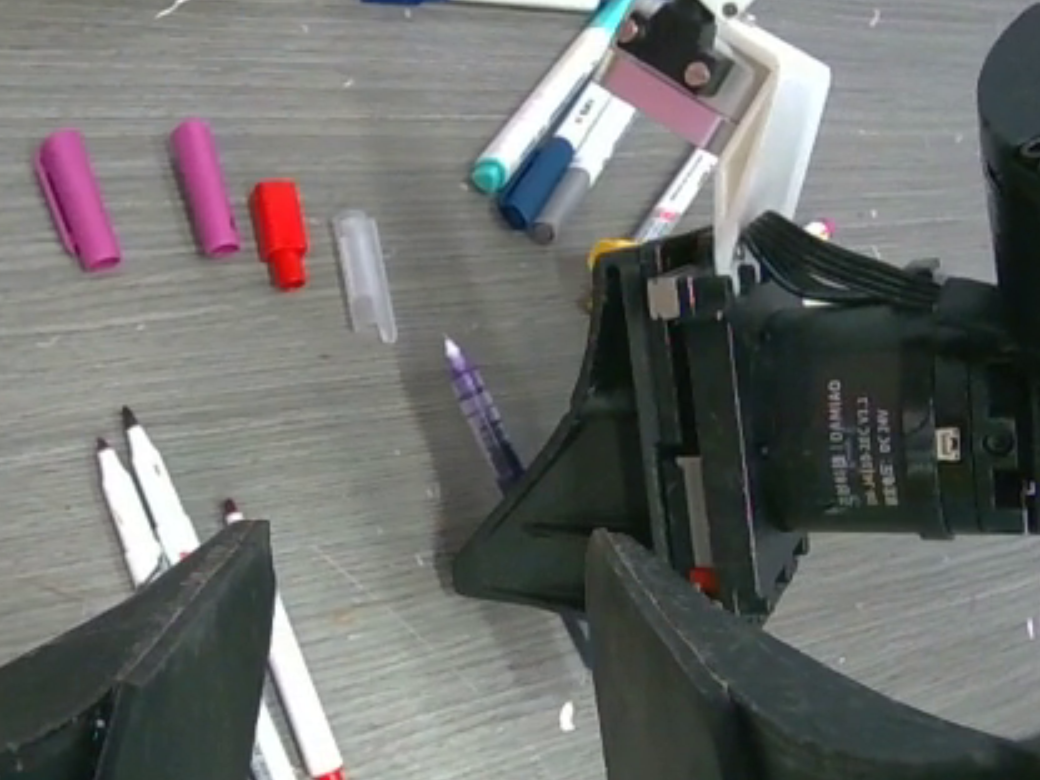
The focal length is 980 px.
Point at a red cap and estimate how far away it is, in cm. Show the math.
Position in the image: (276, 201)
Edges: (272, 182), (291, 287)
Span in the image = √((291 − 272)² + (287 − 182)²) = 107 px
Physical span ≈ 3.4 cm
Distance from the camera = focal length × physical span / span in the image = 980 × 3.4 / 107 = 31.1 cm
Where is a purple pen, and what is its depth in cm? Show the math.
Position in the image: (193, 143)
Edges: (186, 121), (220, 256)
Span in the image = √((220 − 186)² + (256 − 121)²) = 139 px
Physical span ≈ 4.4 cm
Distance from the camera = focal length × physical span / span in the image = 980 × 4.4 / 139 = 31.0 cm
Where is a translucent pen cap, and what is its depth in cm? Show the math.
Position in the image: (358, 251)
Edges: (351, 212), (374, 327)
Span in the image = √((374 − 351)² + (327 − 212)²) = 117 px
Physical span ≈ 3.9 cm
Distance from the camera = focal length × physical span / span in the image = 980 × 3.9 / 117 = 32.7 cm
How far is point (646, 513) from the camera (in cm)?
25.5
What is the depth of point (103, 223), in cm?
28.7
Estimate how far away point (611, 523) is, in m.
0.27
